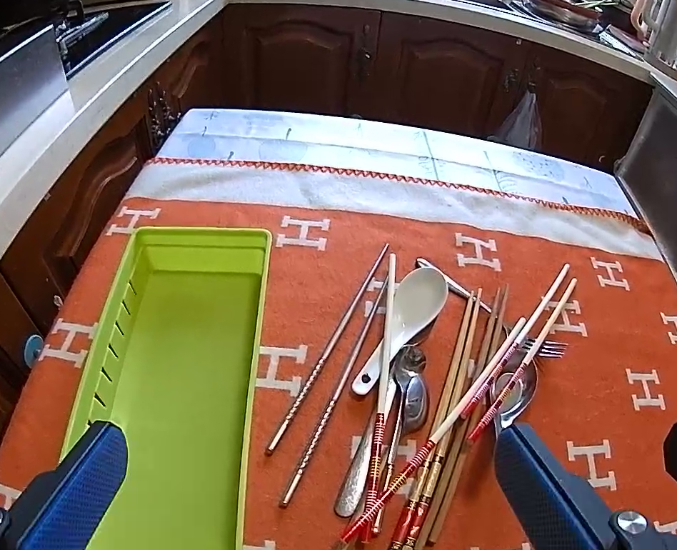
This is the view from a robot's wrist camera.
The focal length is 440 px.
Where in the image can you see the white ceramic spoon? (412, 304)
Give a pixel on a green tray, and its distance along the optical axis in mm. (173, 390), 297 millimeters
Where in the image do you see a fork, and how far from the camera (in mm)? (544, 351), 343 millimeters
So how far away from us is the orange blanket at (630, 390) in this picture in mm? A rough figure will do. 335 millimeters.
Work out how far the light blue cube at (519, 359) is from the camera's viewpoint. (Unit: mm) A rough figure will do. Not in this picture.
